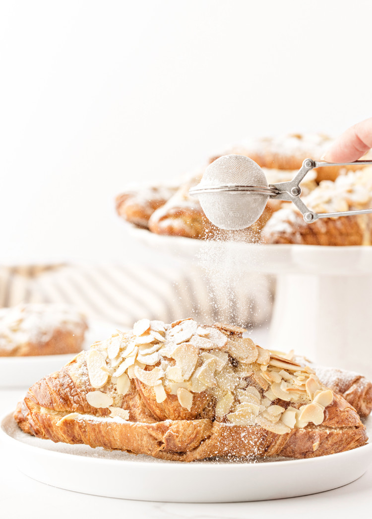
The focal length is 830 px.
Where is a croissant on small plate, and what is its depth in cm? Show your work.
Location: (190, 399)
Endpoints: (30, 389), (353, 409)
Size in pixels = sqrt((353 - 30)^2 + (409 - 389)^2) = 324 px
Physical size: about 16.0 cm
Distance = focal length * physical size / size in pixels = 830 * 16.0 / 324 = 41.0 cm
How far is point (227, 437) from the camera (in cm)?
39.7
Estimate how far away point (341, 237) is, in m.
0.594
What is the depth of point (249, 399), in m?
0.409
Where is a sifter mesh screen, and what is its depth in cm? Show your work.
Location: (230, 200)
Endpoints: (230, 229), (235, 155)
Size in pixels = sqrt((235 - 230)^2 + (229 - 155)^2) = 74 px
Physical size: about 4.0 cm
Distance = focal length * physical size / size in pixels = 830 * 4.0 / 74 = 44.9 cm
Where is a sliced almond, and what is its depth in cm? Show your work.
Location: (96, 368)
Endpoints: (94, 349), (99, 387)
Size in pixels = sqrt((99 - 94)^2 + (387 - 349)^2) = 38 px
Physical size: about 1.9 cm
Distance = focal length * physical size / size in pixels = 830 * 1.9 / 38 = 41.5 cm
